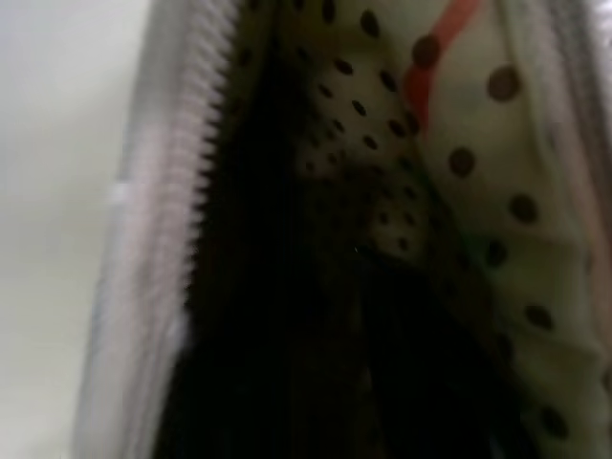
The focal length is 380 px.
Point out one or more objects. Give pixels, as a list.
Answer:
- zip teeth (206, 143)

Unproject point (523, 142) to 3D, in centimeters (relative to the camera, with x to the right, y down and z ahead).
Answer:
(3.2, -1.2, 5.3)

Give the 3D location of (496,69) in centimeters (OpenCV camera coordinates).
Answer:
(2.7, -2.2, 5.2)

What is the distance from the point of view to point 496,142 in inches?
2.17

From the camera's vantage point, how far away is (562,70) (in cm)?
4.9

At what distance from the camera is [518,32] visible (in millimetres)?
49

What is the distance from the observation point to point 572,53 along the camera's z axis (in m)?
0.048

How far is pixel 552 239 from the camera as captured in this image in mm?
54

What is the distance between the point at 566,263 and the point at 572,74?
0.084 ft

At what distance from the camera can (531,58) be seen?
4.9cm

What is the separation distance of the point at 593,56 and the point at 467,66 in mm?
15

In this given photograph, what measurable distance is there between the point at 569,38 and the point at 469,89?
0.013 metres

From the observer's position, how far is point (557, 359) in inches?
2.20

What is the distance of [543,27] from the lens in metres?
0.048
